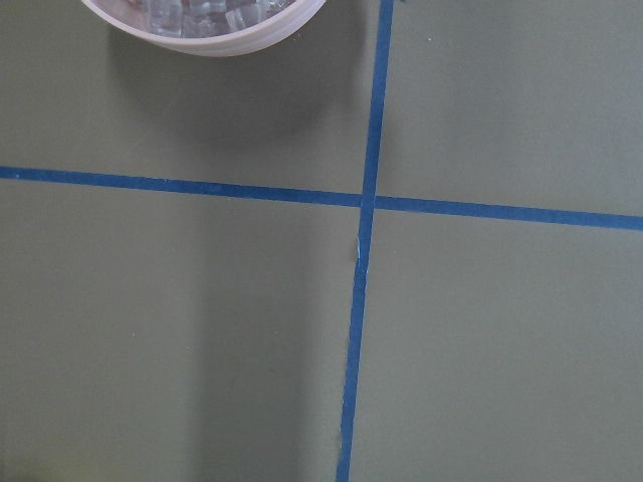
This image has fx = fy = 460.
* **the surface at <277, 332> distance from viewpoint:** 0.37 metres
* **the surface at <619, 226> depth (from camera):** 0.34 metres
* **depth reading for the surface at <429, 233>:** 0.35 metres
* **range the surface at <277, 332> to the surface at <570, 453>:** 0.24 metres
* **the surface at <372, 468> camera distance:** 0.36 metres
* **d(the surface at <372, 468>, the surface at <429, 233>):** 0.19 metres
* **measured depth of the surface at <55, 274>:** 0.38 metres
